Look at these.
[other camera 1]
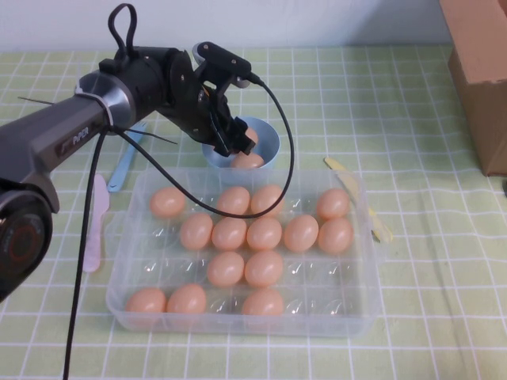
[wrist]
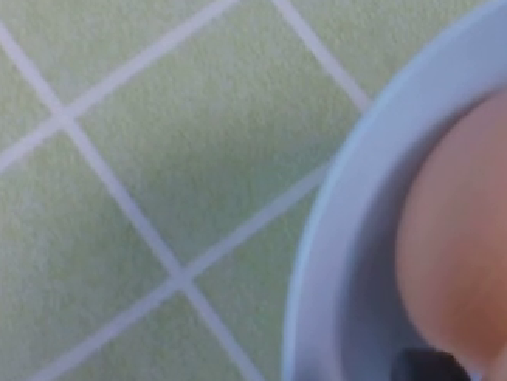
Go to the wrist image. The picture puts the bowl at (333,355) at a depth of 0.150 meters.
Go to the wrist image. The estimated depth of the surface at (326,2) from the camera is 0.205 meters.
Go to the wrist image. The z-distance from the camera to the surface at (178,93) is 0.203 meters.
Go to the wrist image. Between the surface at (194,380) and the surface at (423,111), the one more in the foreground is the surface at (423,111).
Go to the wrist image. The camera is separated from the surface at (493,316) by 0.128 meters.
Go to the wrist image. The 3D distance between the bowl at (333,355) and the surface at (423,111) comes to 0.041 meters.
